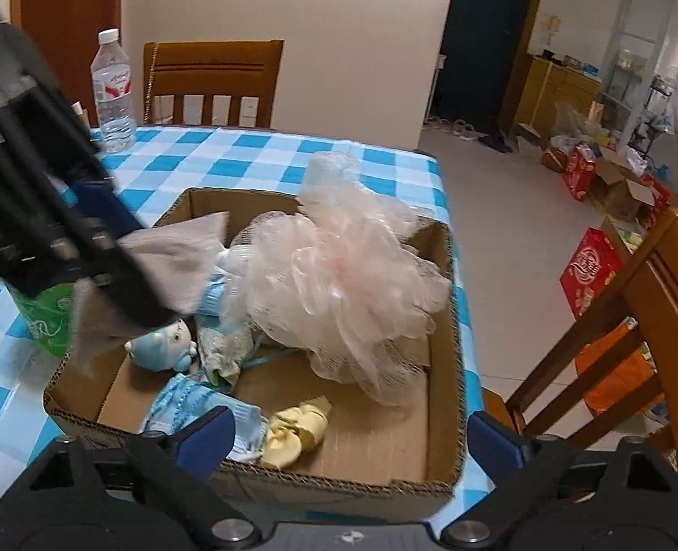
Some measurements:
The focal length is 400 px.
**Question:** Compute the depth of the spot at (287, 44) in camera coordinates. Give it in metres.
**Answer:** It's about 1.87 m away.

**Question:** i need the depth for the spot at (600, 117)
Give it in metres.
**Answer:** Maybe 3.06 m.

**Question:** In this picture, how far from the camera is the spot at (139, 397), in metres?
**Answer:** Roughly 0.26 m from the viewpoint.

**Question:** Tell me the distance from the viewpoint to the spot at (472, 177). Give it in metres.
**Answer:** Somewhere near 2.50 m.

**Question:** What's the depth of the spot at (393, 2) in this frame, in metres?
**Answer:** I'd say 1.67 m.

